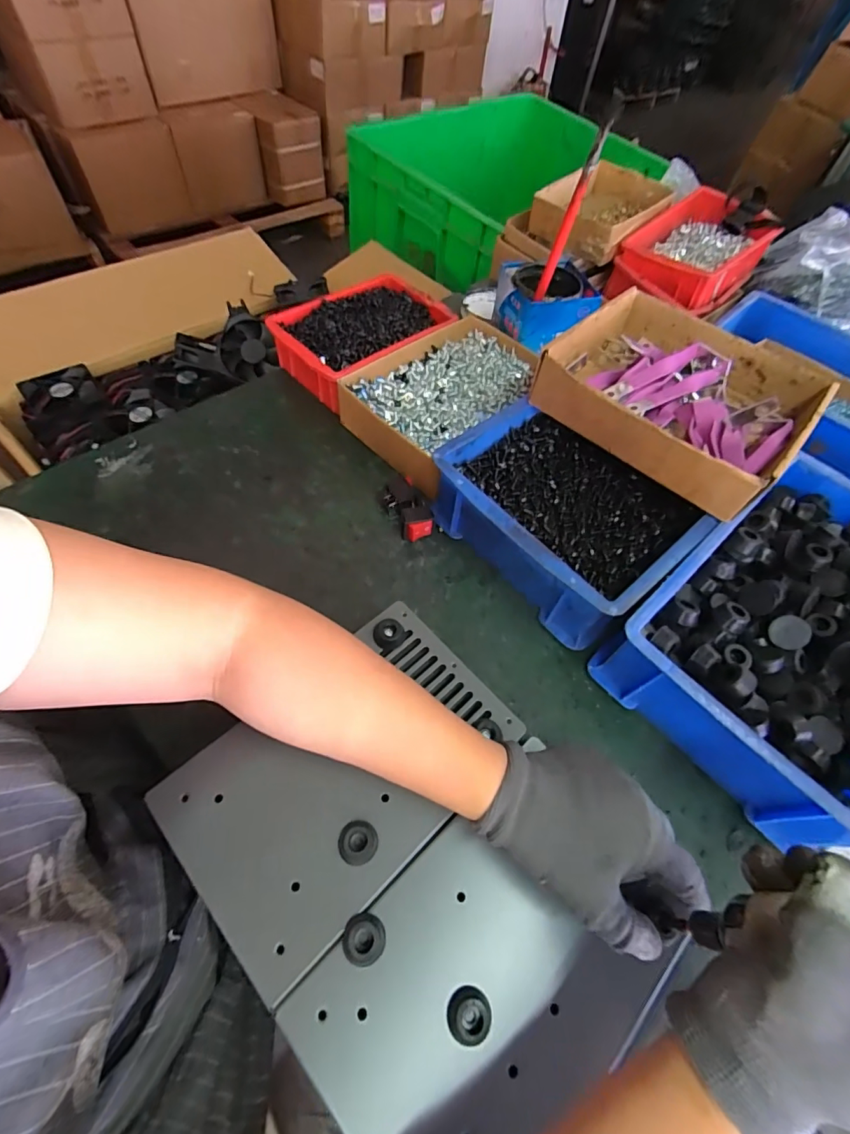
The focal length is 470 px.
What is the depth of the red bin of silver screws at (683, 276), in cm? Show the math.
Edge pixels: (605, 295), (780, 229)
True span ≈ 25.2 cm
Apparent span = sqrt((780 - 605)^2 + (295 - 229)^2) = 187 px
Distance = focal length * true span / apparent span = 470 * 25.2 / 187 = 63.3 cm
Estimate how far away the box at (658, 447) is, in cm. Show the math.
Edge pixels: (572, 326), (793, 461)
True span ≈ 24.5 cm
Apparent span = sqrt((793 - 572)^2 + (461 - 326)^2) = 259 px
Distance = focal length * true span / apparent span = 470 * 24.5 / 259 = 44.5 cm
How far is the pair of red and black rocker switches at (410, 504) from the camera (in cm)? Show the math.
Edge pixels: (390, 479), (427, 537)
True span ≈ 6.7 cm
Apparent span = sqrt((427 - 390)^2 + (537 - 479)^2) = 69 px
Distance = focal length * true span / apparent span = 470 * 6.7 / 69 = 45.6 cm
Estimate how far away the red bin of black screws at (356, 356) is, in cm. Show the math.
Edge pixels: (289, 375), (404, 282)
True span ≈ 17.7 cm
Apparent span = sqrt((404 - 289)^2 + (375 - 282)^2) = 148 px
Distance = focal length * true span / apparent span = 470 * 17.7 / 148 = 56.2 cm
